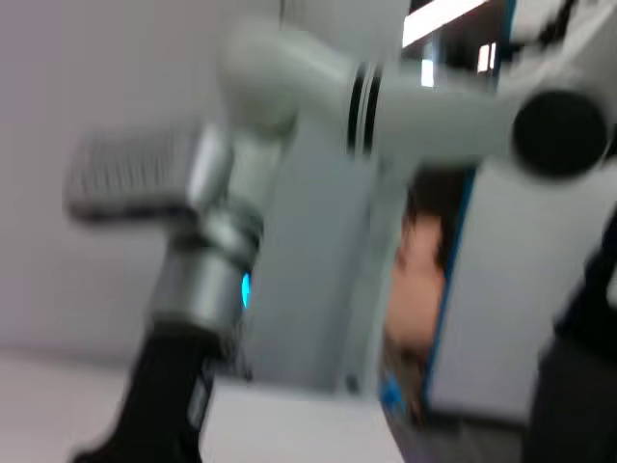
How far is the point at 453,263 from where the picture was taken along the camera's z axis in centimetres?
229.1

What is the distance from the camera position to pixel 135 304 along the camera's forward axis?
752 mm

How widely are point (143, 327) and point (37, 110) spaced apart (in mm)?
292

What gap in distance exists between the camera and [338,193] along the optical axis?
79.5 cm

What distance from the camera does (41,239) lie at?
2.339 feet

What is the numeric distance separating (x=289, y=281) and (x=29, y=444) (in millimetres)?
370

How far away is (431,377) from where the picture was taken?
2.37 meters

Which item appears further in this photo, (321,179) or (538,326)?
(538,326)

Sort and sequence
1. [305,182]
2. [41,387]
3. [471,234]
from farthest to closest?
1. [471,234]
2. [305,182]
3. [41,387]

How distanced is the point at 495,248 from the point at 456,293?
0.23m

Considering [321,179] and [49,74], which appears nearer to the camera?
[49,74]

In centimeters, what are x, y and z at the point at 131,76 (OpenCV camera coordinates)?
(-20.1, -18.7, 69.6)

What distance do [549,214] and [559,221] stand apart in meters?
0.05

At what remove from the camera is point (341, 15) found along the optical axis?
0.76m

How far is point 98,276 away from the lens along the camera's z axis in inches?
28.97

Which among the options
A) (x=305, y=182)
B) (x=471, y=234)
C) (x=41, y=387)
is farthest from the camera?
(x=471, y=234)

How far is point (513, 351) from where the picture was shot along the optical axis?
2.40 metres

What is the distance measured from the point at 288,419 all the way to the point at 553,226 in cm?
191.6

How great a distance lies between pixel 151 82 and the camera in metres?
0.70

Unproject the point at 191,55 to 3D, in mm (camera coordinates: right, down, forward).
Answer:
(-132, -215, 706)

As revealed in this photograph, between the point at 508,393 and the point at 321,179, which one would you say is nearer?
the point at 321,179

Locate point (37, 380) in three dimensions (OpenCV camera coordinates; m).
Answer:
(-0.300, 0.164, 0.672)

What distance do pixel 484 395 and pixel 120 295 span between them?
202.3 cm
